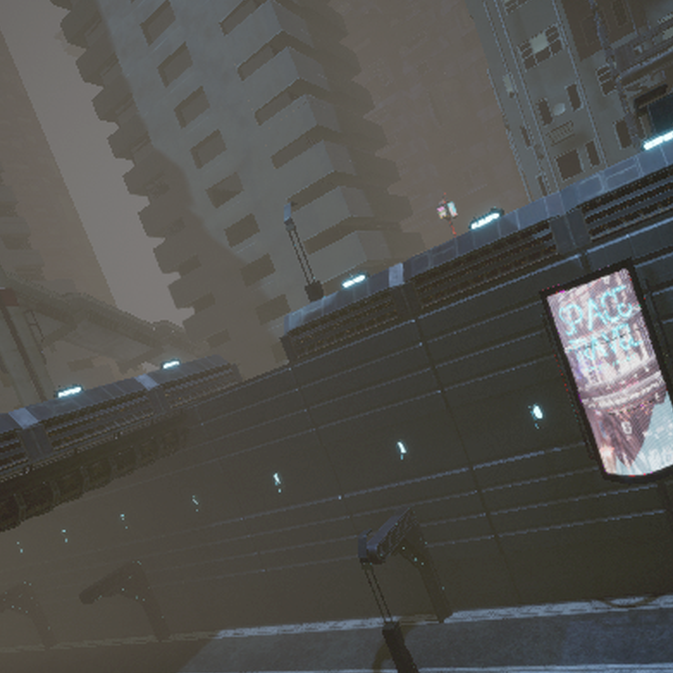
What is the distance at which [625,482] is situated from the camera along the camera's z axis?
1669 cm

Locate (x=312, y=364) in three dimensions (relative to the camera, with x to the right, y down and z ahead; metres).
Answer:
(-0.98, 1.26, 22.91)

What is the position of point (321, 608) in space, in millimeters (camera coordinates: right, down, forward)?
(-738, 13135, 25052)

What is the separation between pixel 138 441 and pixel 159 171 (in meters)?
25.9

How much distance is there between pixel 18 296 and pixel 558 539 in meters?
34.4

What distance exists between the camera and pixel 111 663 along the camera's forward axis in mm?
29491

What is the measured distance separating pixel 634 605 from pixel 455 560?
648cm

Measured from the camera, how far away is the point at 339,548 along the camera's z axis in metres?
23.7

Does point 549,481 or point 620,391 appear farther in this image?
point 549,481

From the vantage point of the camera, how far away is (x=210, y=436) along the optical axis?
1035 inches

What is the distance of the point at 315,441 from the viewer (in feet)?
76.8

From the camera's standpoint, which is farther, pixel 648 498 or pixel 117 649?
pixel 117 649

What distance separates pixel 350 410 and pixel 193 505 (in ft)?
37.1

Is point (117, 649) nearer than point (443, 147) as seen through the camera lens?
Yes

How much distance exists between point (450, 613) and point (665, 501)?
939 centimetres

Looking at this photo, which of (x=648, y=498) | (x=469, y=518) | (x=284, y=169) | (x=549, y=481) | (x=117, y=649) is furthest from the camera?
(x=284, y=169)

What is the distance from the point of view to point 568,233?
18.0 metres

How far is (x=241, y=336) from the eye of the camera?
4246 cm

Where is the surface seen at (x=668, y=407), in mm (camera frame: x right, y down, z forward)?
(10557, 2301, 17079)

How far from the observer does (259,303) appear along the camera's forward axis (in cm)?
4138

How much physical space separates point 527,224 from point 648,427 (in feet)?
25.2

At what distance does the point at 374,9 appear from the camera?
6516 cm

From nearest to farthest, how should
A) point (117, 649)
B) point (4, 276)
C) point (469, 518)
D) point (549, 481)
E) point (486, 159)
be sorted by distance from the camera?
1. point (549, 481)
2. point (469, 518)
3. point (117, 649)
4. point (4, 276)
5. point (486, 159)
